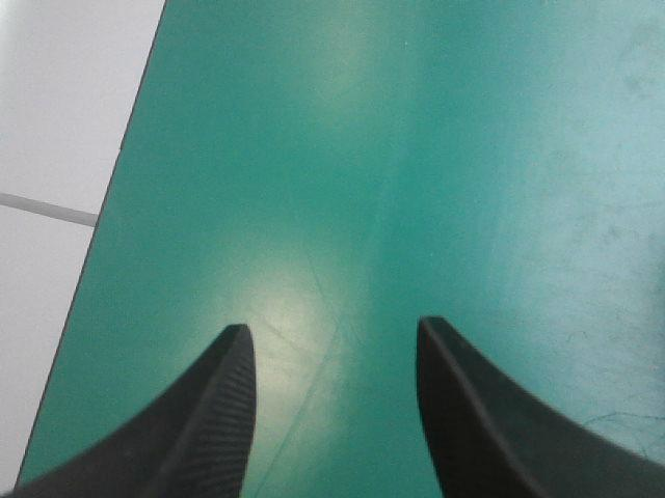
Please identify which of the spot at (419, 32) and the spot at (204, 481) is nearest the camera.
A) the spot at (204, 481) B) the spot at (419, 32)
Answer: A)
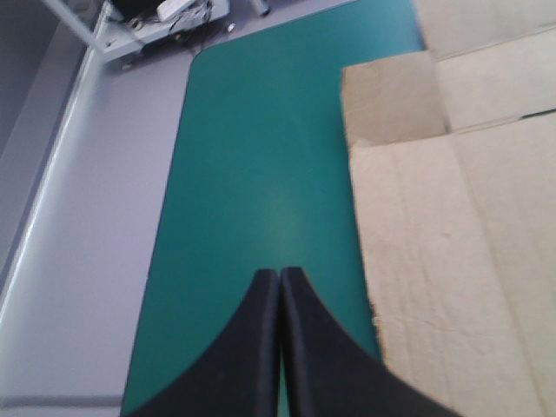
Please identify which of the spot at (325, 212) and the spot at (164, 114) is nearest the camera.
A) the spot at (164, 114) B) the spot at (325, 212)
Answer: B)
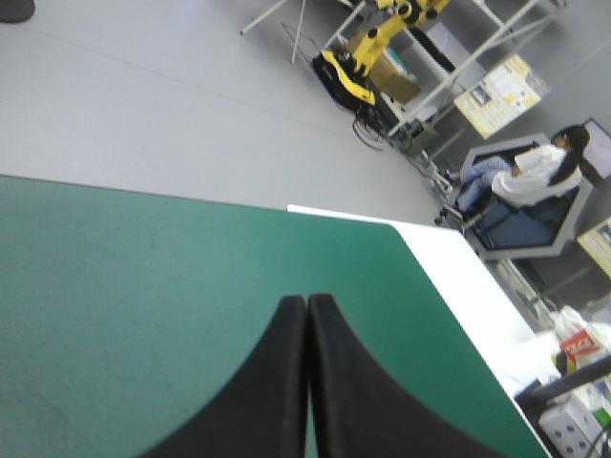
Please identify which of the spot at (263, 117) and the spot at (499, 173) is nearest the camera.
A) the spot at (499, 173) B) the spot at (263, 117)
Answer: B)
